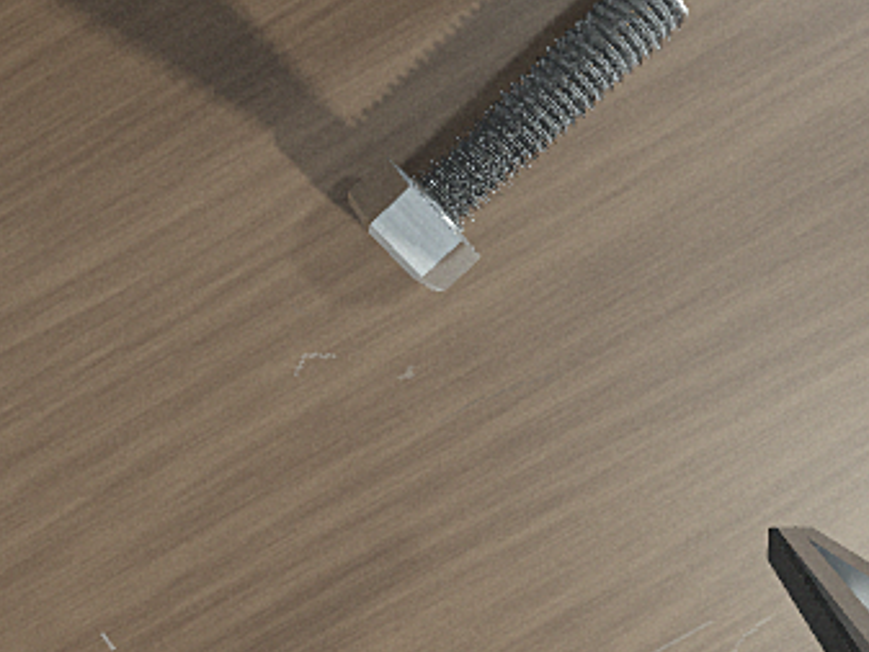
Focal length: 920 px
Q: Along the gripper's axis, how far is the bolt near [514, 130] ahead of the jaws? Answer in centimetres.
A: 4.5 cm
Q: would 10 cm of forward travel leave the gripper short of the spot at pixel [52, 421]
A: no
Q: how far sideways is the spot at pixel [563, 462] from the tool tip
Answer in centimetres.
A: 2.8 cm right
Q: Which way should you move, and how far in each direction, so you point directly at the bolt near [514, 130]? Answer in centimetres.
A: 1.8 cm right and 4.4 cm up
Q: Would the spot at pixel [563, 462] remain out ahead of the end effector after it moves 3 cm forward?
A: yes
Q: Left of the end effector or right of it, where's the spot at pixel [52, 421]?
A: left
